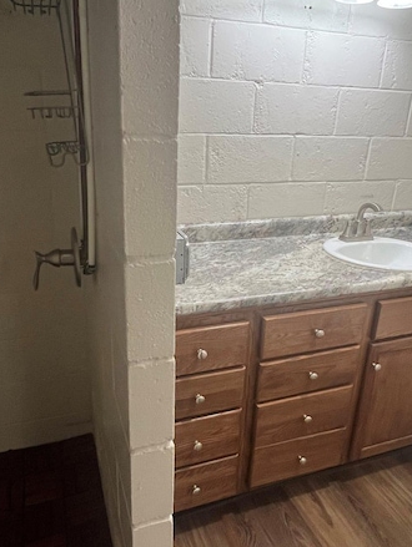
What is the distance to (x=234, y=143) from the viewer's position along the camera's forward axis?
5.75 feet

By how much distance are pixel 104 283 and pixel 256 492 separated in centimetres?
115

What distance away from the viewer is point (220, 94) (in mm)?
1676

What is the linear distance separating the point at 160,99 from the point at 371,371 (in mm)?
1313

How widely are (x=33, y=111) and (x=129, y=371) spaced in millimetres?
1091

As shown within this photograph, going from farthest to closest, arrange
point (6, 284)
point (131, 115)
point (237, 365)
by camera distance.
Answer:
1. point (6, 284)
2. point (237, 365)
3. point (131, 115)

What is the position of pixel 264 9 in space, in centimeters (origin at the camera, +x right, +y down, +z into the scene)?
(22, -100, 164)

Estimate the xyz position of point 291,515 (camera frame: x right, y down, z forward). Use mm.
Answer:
(320, 907, 1622)

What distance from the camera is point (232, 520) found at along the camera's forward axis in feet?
5.23

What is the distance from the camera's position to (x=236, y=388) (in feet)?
4.57

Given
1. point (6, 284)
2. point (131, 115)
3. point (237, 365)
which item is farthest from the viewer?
point (6, 284)

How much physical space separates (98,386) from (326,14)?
66.4 inches

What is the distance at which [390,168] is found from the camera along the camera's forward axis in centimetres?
205

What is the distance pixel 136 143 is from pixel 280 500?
60.3 inches

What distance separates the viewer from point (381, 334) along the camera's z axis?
5.09 ft

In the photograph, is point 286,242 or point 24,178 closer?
point 24,178

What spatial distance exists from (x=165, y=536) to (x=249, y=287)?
0.71 metres

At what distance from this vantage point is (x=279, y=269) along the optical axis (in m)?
1.54

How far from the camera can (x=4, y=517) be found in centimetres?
156

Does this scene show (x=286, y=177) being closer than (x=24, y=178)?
No

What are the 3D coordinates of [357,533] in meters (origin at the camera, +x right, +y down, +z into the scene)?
(0.55, 0.94, 1.56)

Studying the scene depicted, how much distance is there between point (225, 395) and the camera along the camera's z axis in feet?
4.55

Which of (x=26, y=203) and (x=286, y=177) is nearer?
(x=26, y=203)
